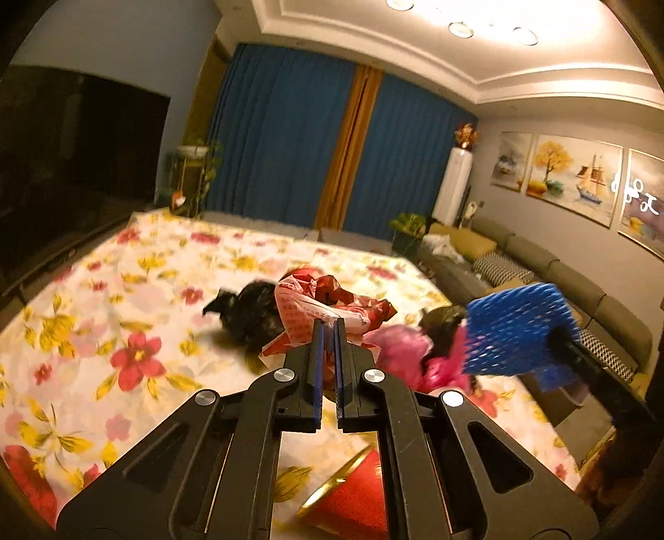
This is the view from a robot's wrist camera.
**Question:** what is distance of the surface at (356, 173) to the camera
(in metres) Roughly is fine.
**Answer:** approx. 3.2m

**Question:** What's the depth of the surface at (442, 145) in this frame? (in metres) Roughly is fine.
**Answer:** approx. 3.1m

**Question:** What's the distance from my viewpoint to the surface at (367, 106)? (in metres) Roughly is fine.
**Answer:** approx. 2.9m

